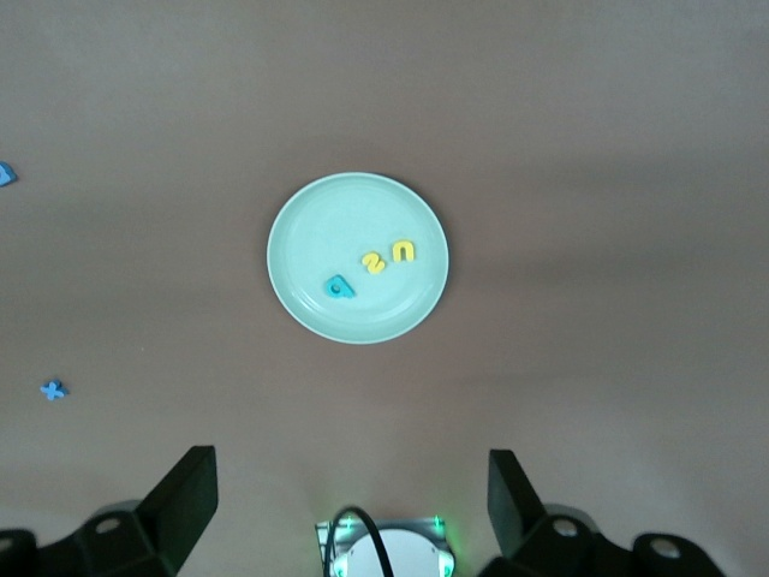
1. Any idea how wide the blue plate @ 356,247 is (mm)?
Around 196 mm
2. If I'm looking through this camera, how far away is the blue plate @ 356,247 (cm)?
Around 52.1 cm
